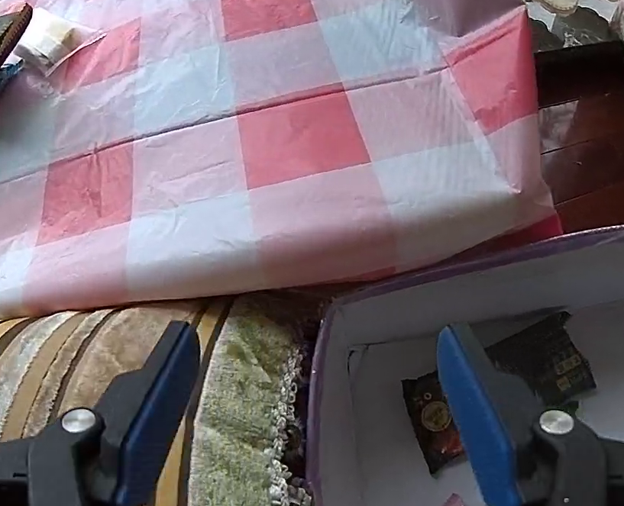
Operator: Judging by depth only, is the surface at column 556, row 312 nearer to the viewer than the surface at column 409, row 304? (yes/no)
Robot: No.
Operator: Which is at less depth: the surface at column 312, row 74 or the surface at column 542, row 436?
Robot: the surface at column 542, row 436
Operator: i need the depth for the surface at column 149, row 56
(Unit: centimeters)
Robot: I'd estimate 26.0 centimeters.
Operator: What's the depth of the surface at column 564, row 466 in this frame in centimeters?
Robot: Roughly 6.5 centimeters.
